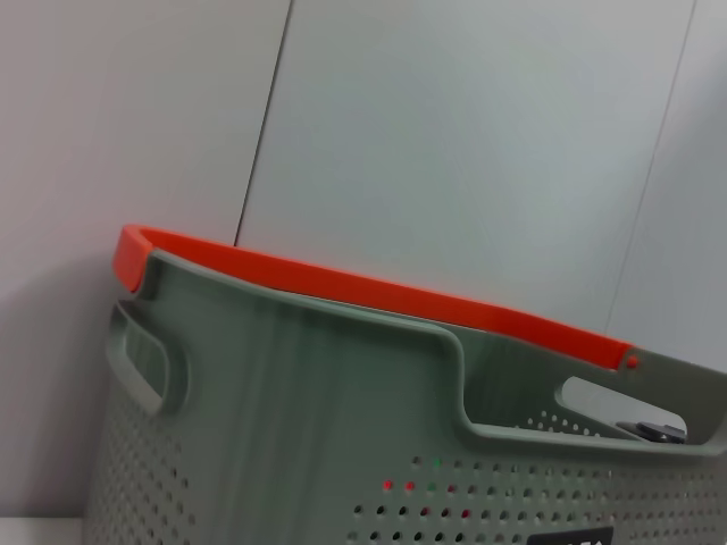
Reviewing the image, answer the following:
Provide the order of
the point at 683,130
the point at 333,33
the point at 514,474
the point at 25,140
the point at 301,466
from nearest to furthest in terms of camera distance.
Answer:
the point at 301,466 < the point at 514,474 < the point at 25,140 < the point at 333,33 < the point at 683,130

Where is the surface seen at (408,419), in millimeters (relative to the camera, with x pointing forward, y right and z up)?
(267, 20, -55)

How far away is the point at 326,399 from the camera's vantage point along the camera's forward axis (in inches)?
9.86

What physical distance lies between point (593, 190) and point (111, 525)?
503mm

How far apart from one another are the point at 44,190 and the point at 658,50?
21.87 inches

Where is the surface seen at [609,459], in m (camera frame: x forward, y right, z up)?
(0.324, 0.117, -0.085)

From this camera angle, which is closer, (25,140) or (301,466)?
(301,466)

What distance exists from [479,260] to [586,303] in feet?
0.471

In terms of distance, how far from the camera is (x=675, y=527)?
36.9cm

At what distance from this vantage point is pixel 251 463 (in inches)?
10.01

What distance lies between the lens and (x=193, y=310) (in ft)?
0.955

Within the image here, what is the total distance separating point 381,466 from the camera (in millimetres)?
265

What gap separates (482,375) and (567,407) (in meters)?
0.076

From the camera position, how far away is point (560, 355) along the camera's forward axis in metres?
0.567

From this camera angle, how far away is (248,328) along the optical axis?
0.840 feet

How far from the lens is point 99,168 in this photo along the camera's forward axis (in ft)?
1.471

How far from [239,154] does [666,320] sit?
50.2 centimetres

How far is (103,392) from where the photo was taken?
47.5cm

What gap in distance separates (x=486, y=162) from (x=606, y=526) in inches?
13.29

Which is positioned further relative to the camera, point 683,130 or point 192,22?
point 683,130

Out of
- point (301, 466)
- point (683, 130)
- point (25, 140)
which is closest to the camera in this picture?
point (301, 466)

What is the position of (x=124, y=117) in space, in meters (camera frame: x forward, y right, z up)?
(0.450, -0.150, 0.103)

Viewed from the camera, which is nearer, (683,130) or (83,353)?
(83,353)
